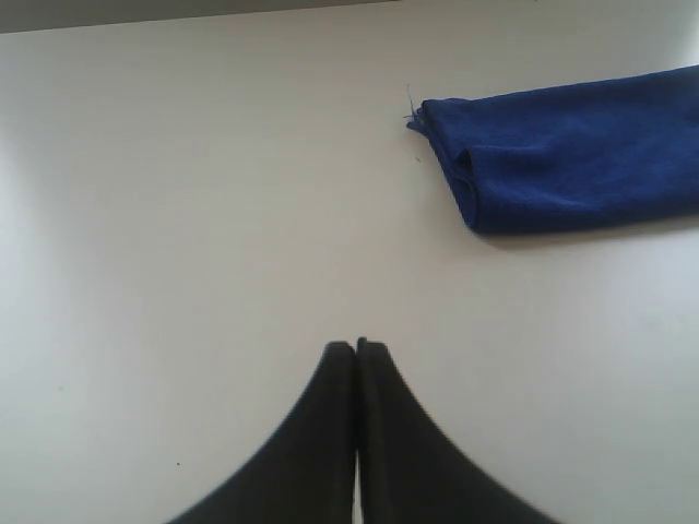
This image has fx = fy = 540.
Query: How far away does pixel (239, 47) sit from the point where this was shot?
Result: 577 millimeters
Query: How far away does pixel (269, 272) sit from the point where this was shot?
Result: 314 millimeters
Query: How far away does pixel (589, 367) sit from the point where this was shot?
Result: 261 millimeters
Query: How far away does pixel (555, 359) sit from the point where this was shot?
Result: 265 millimeters
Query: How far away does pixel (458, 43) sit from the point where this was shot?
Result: 567 millimeters
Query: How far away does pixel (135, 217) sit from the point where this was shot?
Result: 355 millimeters
